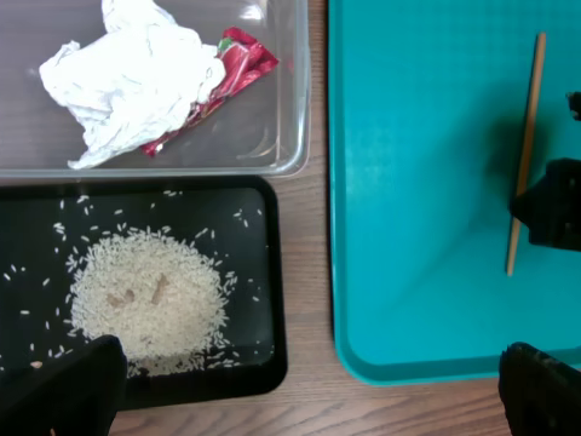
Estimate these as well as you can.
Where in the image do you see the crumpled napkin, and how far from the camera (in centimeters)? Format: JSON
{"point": [131, 73], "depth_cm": 31.2}
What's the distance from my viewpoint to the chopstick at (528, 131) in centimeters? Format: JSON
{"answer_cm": 37.5}
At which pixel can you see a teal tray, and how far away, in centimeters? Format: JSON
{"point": [433, 242], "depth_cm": 37.6}
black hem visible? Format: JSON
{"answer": false}
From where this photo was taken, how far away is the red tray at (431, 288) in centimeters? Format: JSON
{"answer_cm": null}
